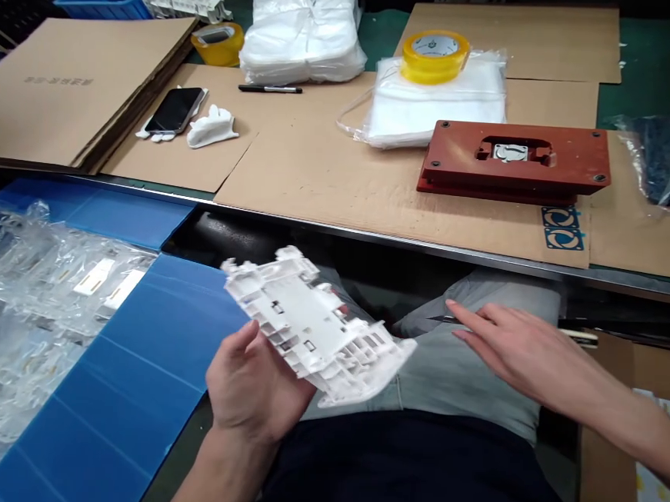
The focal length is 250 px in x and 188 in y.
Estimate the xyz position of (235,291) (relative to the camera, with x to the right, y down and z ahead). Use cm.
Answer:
(-8.9, 4.8, 22.4)

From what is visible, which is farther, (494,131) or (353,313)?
(353,313)

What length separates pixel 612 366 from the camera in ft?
1.65

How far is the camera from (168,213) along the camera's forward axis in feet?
1.51

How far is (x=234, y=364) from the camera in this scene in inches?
7.41

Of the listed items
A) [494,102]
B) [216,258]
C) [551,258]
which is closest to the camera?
[551,258]

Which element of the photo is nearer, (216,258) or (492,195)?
(492,195)

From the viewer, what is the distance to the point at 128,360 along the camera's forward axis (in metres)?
0.35

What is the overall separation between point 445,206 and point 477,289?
0.23m

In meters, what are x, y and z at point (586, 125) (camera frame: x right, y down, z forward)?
(0.389, -0.258, 0.370)

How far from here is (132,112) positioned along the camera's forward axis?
49.4cm

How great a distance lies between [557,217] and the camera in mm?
331

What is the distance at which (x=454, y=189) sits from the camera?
349mm

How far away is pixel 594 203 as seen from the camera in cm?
32.9

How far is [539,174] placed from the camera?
0.966 feet

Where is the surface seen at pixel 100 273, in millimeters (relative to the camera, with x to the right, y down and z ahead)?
(-446, 57, 482)

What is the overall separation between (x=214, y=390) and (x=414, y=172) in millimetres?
421

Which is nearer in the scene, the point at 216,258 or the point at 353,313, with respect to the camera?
the point at 353,313

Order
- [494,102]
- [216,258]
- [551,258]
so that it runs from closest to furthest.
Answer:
1. [551,258]
2. [494,102]
3. [216,258]

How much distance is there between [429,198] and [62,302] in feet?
2.21

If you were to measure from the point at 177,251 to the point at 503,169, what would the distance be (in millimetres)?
1260

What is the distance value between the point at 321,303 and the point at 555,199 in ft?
1.15

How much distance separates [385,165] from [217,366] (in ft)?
1.32
